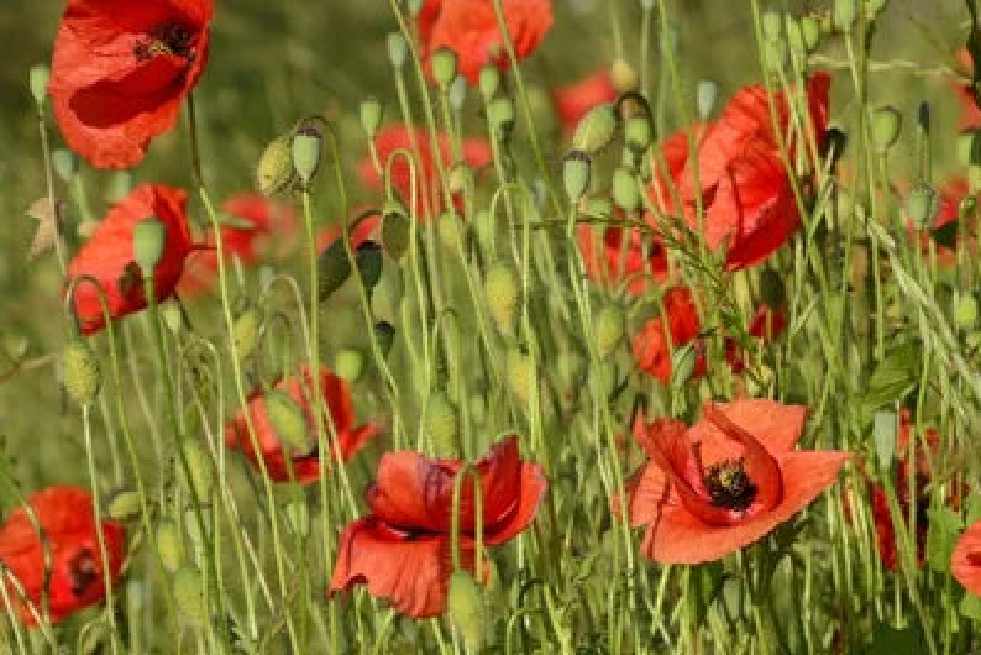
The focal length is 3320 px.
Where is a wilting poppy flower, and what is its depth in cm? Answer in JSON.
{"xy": [725, 480], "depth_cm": 93.0}
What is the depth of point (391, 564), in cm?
87.4
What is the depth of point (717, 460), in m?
0.934
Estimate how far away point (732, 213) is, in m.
1.029
